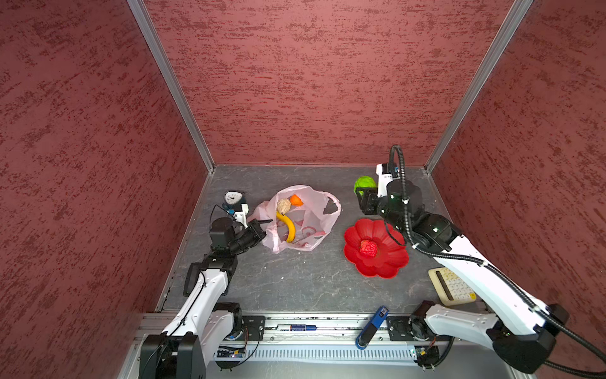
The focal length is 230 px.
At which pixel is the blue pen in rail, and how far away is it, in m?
(286, 327), 0.747 m
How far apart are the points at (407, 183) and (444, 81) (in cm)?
66.6
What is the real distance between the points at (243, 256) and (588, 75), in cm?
114.8
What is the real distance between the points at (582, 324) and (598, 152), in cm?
42.5
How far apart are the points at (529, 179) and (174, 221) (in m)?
1.277
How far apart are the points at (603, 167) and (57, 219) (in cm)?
124.8
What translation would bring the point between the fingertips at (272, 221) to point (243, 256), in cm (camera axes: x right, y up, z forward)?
-13.1, -15.5, 9.3
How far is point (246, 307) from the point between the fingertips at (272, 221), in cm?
31.2
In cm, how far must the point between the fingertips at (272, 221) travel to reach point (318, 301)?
32.9
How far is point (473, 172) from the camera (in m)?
0.946
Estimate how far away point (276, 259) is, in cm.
90.9
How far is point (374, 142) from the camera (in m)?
1.154
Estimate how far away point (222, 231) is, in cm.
61.6
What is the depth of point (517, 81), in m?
0.754
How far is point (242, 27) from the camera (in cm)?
76.9
